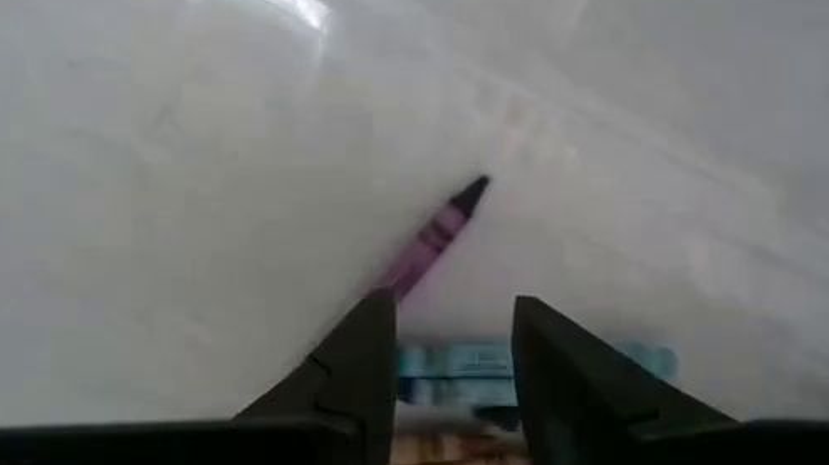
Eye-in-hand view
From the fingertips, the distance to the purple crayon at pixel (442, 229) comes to 5 cm.
